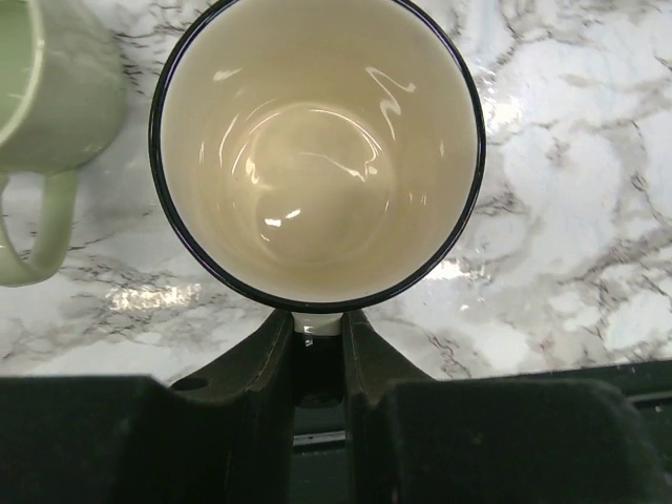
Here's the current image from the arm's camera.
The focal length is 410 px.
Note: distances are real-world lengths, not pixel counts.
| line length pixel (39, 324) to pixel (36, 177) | 76 millimeters |
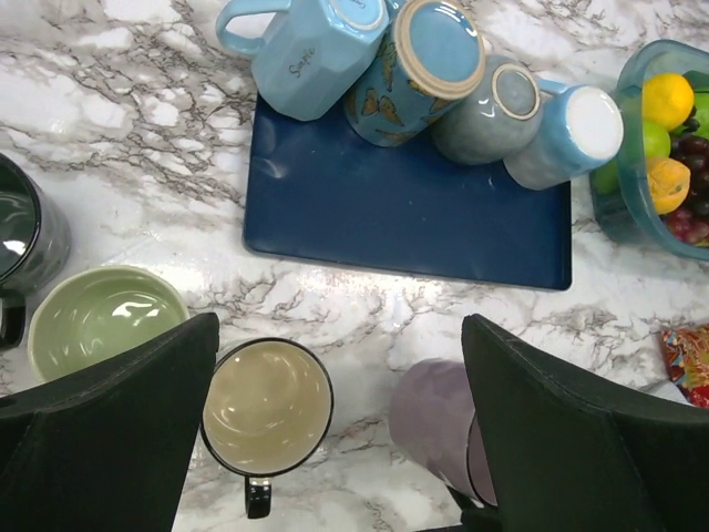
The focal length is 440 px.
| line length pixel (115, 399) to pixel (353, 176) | 353 millimeters |
